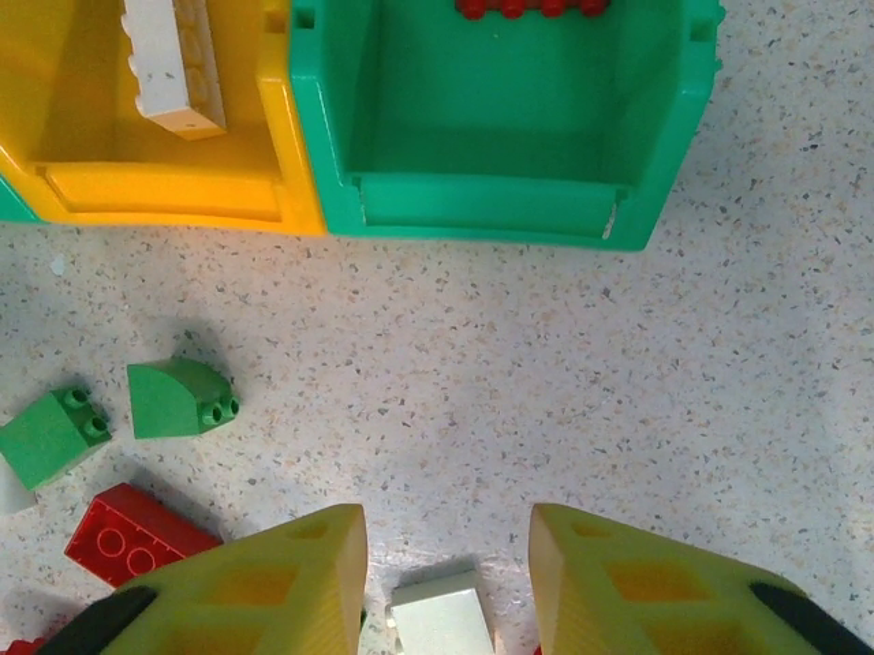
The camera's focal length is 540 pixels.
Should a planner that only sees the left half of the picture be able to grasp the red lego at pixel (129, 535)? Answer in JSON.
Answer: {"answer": "yes"}
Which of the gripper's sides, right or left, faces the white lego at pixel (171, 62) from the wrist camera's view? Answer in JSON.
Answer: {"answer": "left"}
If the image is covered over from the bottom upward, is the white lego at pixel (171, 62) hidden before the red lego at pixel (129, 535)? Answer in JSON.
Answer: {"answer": "no"}
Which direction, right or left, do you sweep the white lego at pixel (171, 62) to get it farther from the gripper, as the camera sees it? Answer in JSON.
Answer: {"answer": "left"}
